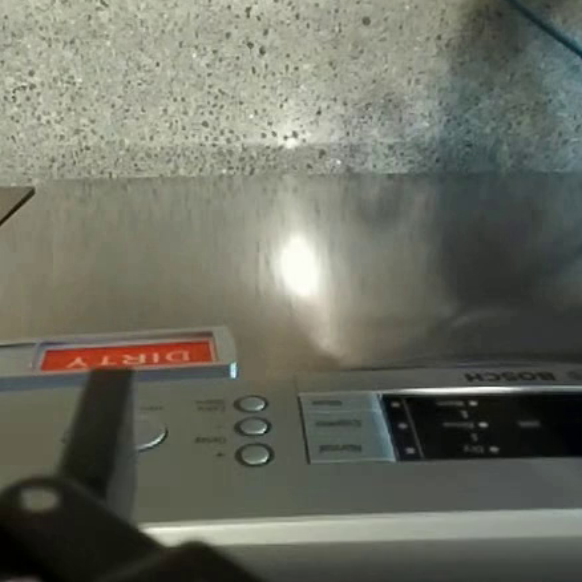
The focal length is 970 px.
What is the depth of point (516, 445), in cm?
33.4
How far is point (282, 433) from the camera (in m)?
0.34
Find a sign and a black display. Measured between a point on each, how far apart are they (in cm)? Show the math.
Sign: pixel (186, 350), depth ≈ 44.3 cm
Black display: pixel (452, 423), depth ≈ 34.8 cm
Gap across the image ≈ 9.9 cm
Depth gap = 44.3 − 34.8 = 9.5 cm
Total distance = √(gap across the image² + depth gap²) = √(9.9² + 9.5²) = 13.7 cm
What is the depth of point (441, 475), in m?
0.32
